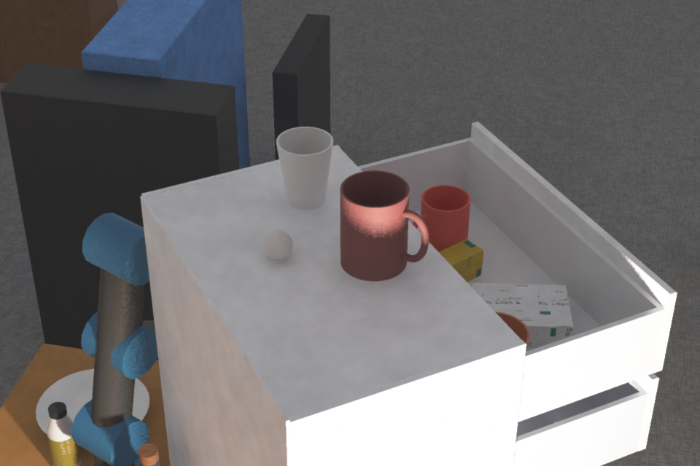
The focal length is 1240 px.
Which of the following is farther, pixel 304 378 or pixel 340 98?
pixel 340 98

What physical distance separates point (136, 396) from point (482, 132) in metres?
0.83

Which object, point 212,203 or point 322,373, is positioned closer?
point 322,373

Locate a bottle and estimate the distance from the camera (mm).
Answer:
(61, 437), 2087 mm

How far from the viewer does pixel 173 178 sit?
10.608 ft

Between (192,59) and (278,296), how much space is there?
2.04 m

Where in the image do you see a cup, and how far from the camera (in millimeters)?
[305, 165], 1691 millimeters

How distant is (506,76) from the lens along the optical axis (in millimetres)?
5152

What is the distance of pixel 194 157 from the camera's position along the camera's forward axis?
3.18 m

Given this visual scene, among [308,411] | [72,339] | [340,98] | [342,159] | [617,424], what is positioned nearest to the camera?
[308,411]

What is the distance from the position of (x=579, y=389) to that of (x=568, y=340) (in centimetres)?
9.6

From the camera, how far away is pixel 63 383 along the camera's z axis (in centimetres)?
230.4

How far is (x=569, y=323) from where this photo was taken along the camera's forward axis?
1.71 m

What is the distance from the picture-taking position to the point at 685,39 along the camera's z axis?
544.0 centimetres

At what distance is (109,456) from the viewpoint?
197.9 cm

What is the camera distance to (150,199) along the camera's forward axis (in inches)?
69.49

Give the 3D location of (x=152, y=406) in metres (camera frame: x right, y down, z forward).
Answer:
(-0.364, 0.321, 2.282)

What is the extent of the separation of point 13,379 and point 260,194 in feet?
6.74

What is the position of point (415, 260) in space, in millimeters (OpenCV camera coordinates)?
(84, 35, 1594)
